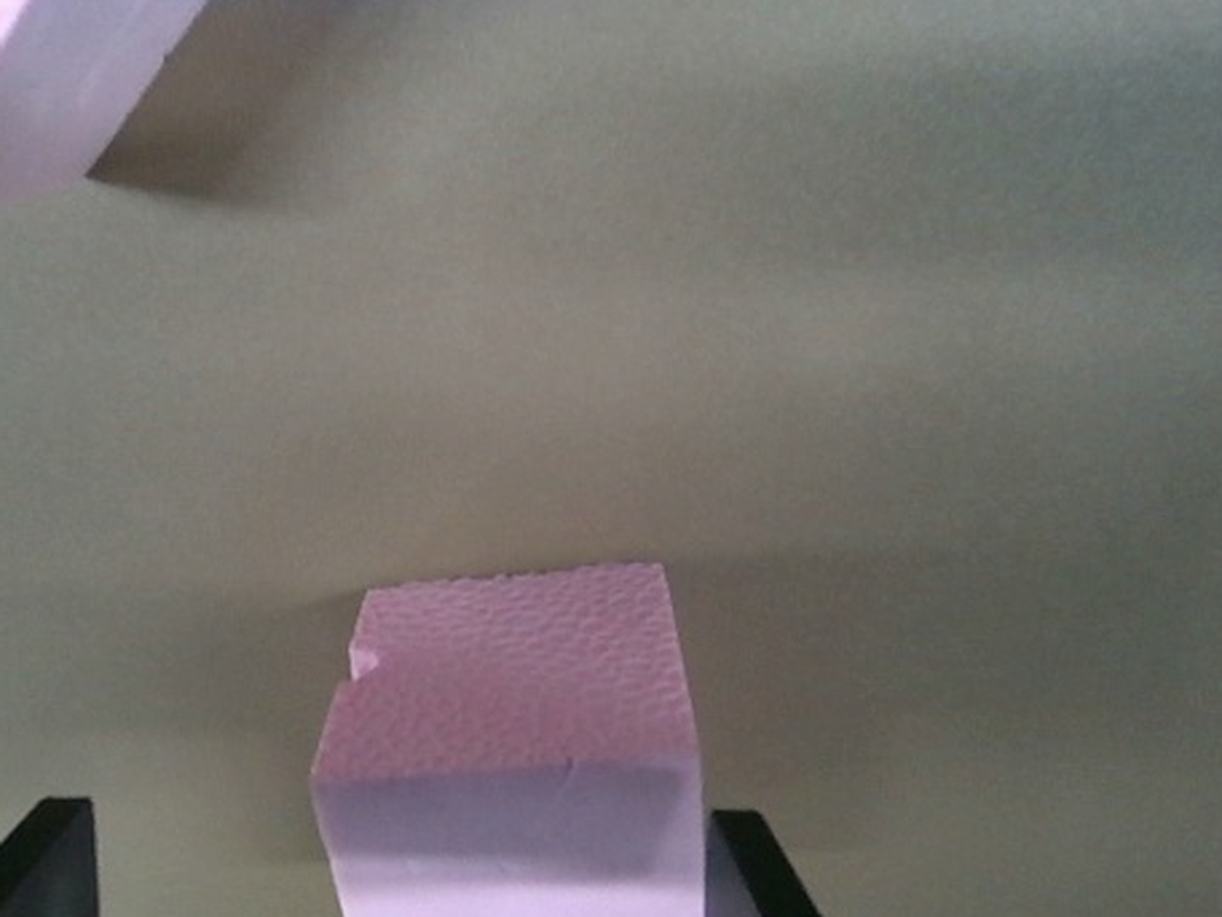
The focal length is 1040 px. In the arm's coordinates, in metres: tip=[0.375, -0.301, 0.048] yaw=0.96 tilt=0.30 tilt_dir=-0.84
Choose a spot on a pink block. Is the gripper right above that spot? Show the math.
Pink block: at (507, 770)
Spot straight below the gripper: (401, 860)
Error right in the image: about 0.017 m
Error up in the image: about 0.023 m
Image right, in the arm's axes = (cos(yaw), sin(yaw)) = (cos(0.96), sin(0.96)) = (0.574, 0.819)
Image up, in the arm's axes = (-sin(yaw), cos(yaw)) = (-0.819, 0.574)
Move = error right * image right + error up * image up = 0.017 * (0.574, 0.819) + 0.023 * (-0.819, 0.574) = (-0.009, 0.027) m
Goal = tip + move = (0.375, -0.301) + (-0.009, 0.027) = (0.366, -0.274) m
Length of the move = sqrt((-0.009)^2 + 0.027^2) = 0.028 m
Lined up (within 0.02 m)? 0.028 >= 0.02, so no
